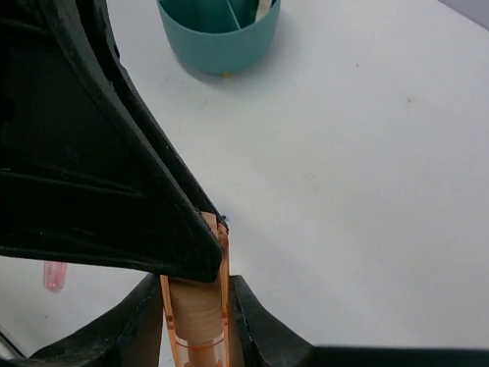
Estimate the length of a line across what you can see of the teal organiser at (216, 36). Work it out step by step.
Real size ≈ 12.6 cm
Edge pixels: (168, 37), (272, 37)
Apparent size = 272 - 168 = 104 px
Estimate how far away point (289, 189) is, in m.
0.48
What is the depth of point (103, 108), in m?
0.11
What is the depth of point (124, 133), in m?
0.11
